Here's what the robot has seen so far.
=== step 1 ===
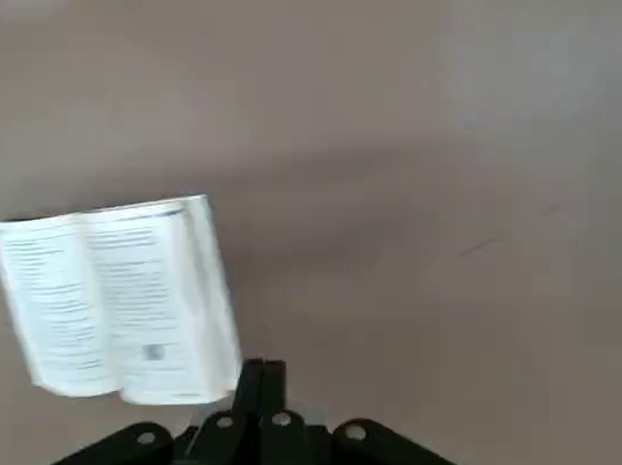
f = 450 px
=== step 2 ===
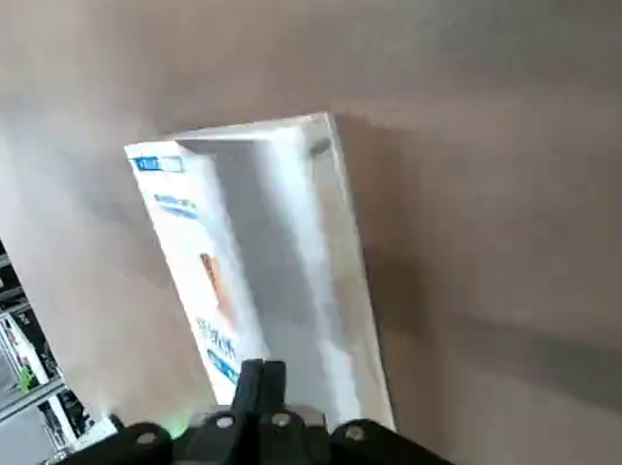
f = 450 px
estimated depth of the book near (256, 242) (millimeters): 201
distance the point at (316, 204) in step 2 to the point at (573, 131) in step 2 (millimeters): 89
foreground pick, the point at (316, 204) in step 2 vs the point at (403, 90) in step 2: point at (403, 90) in step 2
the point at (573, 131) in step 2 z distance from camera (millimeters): 120
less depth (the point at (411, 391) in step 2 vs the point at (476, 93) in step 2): point at (476, 93) in step 2
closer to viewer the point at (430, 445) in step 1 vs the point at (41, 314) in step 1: point at (430, 445) in step 1
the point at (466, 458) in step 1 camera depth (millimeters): 482
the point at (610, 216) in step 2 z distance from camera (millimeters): 122
